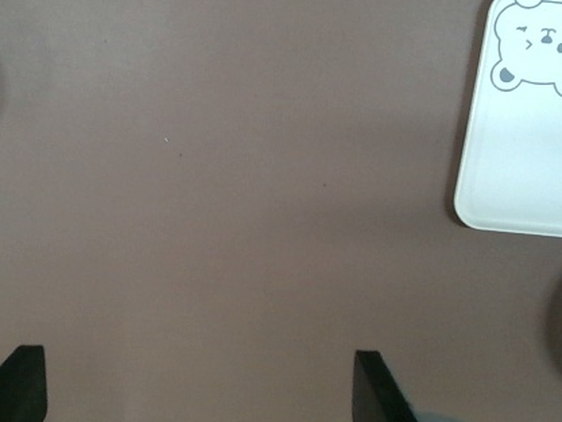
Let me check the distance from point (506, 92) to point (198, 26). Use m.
0.340 meters or so.
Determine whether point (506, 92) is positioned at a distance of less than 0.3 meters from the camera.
No.
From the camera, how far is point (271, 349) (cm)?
That's 64.2 centimeters.
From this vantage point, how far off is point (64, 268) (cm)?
It's roughly 59.9 centimeters from the lens.
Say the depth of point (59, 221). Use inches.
Point (59, 221) sits about 23.0 inches away.
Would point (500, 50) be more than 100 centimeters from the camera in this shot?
No.
